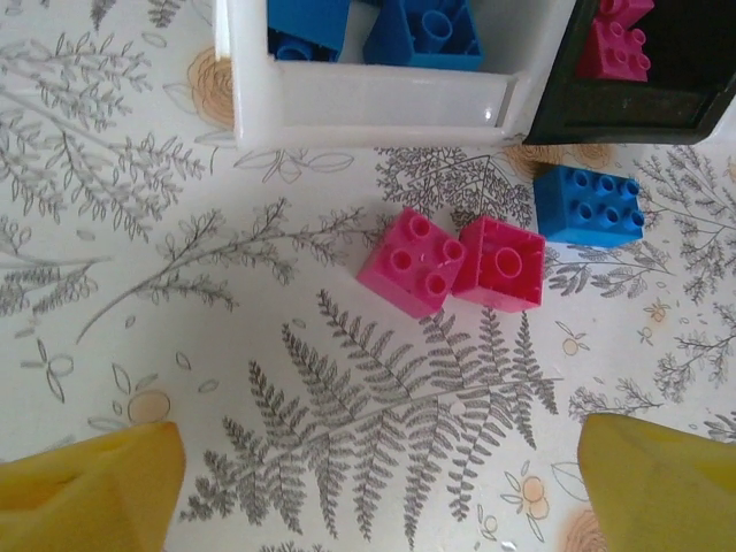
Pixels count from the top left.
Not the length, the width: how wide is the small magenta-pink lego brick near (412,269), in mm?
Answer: 32mm
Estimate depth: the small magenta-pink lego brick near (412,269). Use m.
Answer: 0.171m
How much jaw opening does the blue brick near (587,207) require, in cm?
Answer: 3.5cm
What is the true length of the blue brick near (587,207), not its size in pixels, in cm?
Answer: 5.0cm
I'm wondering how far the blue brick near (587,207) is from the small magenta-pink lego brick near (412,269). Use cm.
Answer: 9.6cm
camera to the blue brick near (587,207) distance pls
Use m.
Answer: 0.206m
